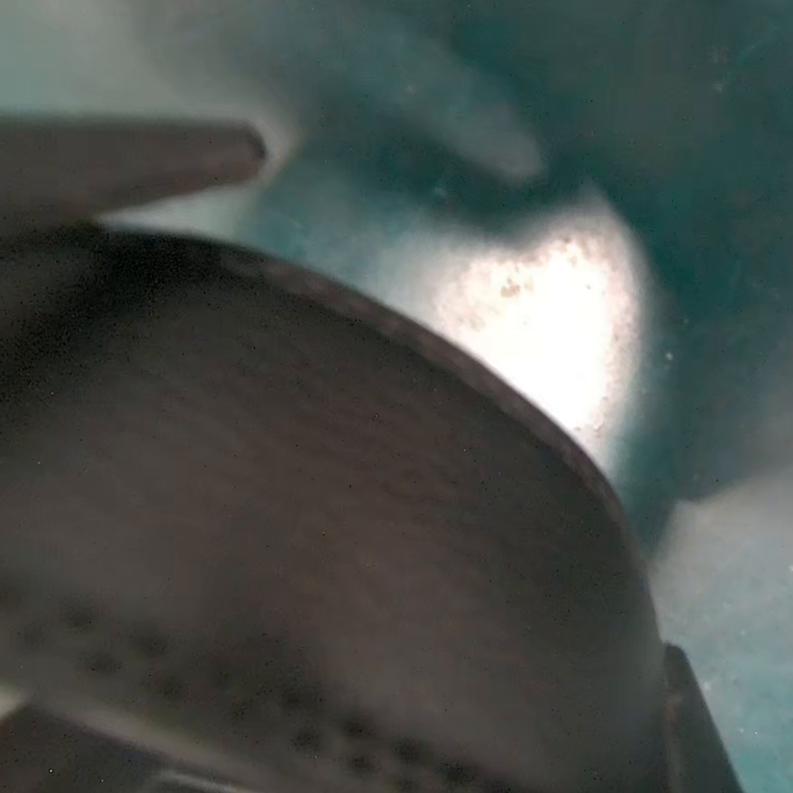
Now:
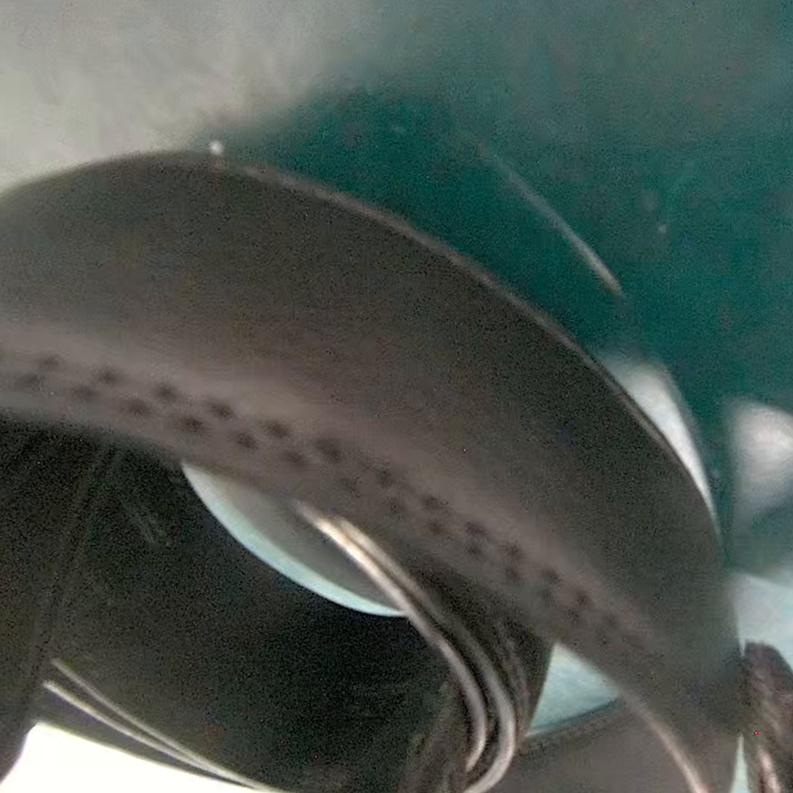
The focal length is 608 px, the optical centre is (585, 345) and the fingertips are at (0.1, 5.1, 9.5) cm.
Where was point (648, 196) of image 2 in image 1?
[719, 49]
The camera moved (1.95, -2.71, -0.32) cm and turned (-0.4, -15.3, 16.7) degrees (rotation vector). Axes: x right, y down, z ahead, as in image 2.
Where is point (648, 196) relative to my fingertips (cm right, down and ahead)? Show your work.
Match in image 1: (719, 49)
Lens distortion: small
Corrected for the turn = (719, 49) rotated by (0.4, 15.3, -16.7) degrees = (798, -33)
Disparity in y = -33 - 196 = -229 px
Pixels from centre = -33 - 345 = -378 px
Depth = (focal length * move down - pixels from centre * move ahead) / disparity = (608 * (-2.71) - (-378) * (-0.32)) / (-229) = (-1647.68 - 120.96) / (-229) = -1768.64 / (-229) = 7.7 cm
Right of the camera = (x - centre x) * depth / focal length = (648 - 585) * 7.7 / 608 = 0.8 cm
Down from the camera = (y - centre y) * depth / focal length = (196 - 345) * 7.7 / 608 = -1.9 cm
Offset = (right, down, depth) - fingertips = (0.8, -1.9, 7.7) - (0.1, 5.1, 9.5) = (0.7, -7.0, -1.8) cm
Between the fingers? no
